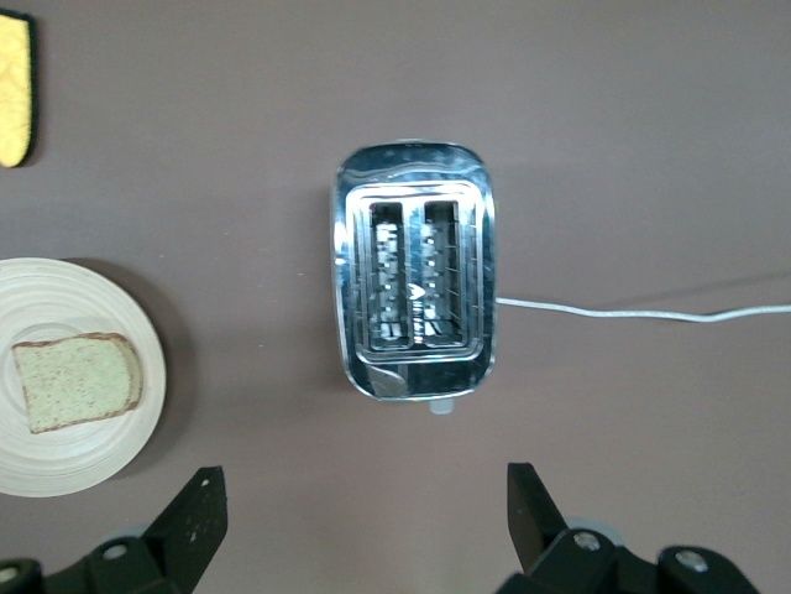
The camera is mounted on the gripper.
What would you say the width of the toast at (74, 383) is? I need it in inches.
About 6.0 inches across.
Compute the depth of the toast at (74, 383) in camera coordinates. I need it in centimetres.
Maybe 60.8 centimetres.
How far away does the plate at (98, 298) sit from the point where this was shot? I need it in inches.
Somewhere near 23.4 inches.
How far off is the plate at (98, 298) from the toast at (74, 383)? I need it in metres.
The distance is about 0.116 metres.
